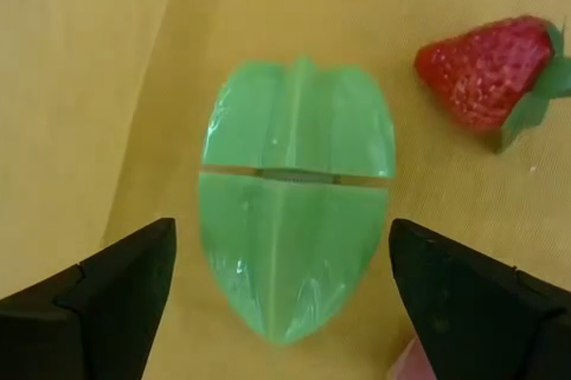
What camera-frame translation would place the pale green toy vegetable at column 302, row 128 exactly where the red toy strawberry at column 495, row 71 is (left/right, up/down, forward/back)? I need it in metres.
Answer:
right: 0.05m; up: 0.01m; forward: 0.00m
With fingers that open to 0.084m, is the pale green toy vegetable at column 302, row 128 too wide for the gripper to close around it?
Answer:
no
